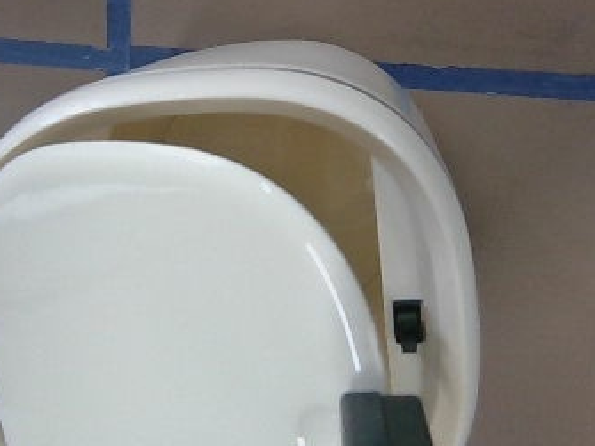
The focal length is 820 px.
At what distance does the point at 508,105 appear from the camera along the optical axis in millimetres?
313

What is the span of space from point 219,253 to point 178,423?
0.05m

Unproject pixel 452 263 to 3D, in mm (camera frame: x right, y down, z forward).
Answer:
(37, 10, 196)

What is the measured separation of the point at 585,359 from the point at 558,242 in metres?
0.05

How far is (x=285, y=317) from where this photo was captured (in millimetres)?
183

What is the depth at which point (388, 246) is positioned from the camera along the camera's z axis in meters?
0.20

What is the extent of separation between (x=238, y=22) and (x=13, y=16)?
0.09 m

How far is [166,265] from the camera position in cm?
18.9

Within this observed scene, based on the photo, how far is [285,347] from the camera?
0.18 metres

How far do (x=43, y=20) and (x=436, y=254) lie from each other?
0.20 meters

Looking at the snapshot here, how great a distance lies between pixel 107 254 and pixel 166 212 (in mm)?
19

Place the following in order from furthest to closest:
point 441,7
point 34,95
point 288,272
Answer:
point 34,95
point 441,7
point 288,272

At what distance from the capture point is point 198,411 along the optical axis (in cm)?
19.9

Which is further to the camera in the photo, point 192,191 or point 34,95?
point 34,95

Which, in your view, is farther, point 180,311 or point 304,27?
point 304,27

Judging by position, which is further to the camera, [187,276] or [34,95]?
[34,95]

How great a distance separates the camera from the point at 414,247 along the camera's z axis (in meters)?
0.20

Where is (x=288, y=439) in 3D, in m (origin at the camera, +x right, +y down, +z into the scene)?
(-0.002, 0.049, 0.193)

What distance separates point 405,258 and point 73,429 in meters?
0.09

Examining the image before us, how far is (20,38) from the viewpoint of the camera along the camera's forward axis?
0.32 m

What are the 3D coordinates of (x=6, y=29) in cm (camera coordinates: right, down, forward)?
(-11.5, -7.7, 32.4)

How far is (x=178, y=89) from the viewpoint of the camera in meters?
0.19

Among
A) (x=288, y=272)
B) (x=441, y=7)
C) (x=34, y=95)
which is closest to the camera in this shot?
(x=288, y=272)
